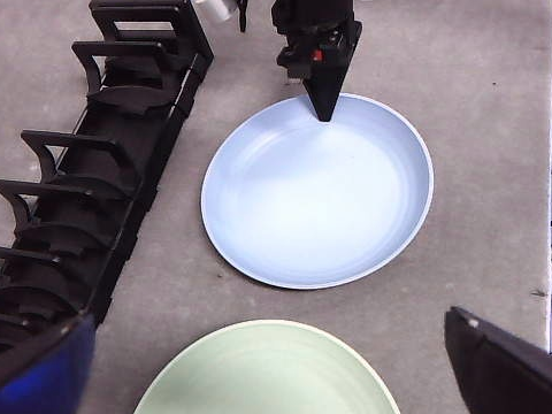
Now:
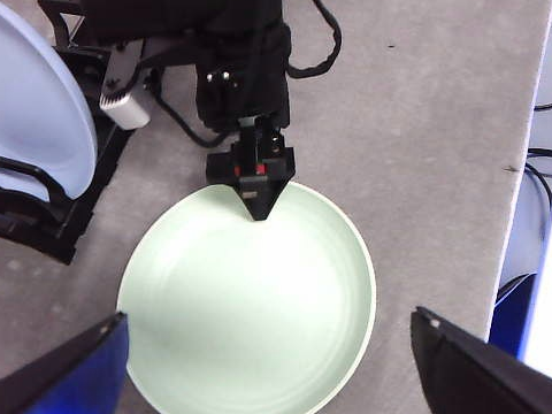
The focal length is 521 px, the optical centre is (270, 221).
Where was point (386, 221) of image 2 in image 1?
[411, 359]
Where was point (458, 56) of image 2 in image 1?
[462, 170]
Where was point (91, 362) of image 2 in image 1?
on the gripper
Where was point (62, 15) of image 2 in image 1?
[48, 148]
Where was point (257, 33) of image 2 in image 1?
moved
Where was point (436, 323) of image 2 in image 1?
on the gripper
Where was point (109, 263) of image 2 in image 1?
out of view
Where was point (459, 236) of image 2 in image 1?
hidden
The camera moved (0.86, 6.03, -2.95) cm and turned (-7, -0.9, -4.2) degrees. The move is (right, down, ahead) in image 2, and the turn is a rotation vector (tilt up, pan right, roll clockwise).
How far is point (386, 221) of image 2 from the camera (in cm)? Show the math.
Same point in image 1: (411, 359)
Lens distortion: small
With the camera's turn undone = (411, 359) rotated by (7, 0.9, 4.2) degrees = (408, 303)
Parallax in y = 303 − 221 = 82 px
Pixels from centre = 303 − 221 = 82 px
Depth = (focal length × move down − pixels from centre × move ahead) ÷ parallax = (521 × 6.03 − 82 × (-2.95)) ÷ 82 = (3141.63 − (-241.9)) ÷ 82 = 3383.53 ÷ 82 = 41.3 cm
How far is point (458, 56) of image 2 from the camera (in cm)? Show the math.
Same point in image 1: (462, 170)
Lens distortion: small
With the camera's turn undone = (462, 170) rotated by (7, 0.9, 4.2) degrees = (481, 119)
Parallax in y = 119 − 56 = 63 px
Pixels from centre = 119 − 221 = -102 px
Depth = (focal length × move down − pixels from centre × move ahead) ÷ parallax = (521 × 6.03 − (-102) × (-2.95)) ÷ 63 = (3141.63 − 300.9) ÷ 63 = 2840.73 ÷ 63 = 45.1 cm
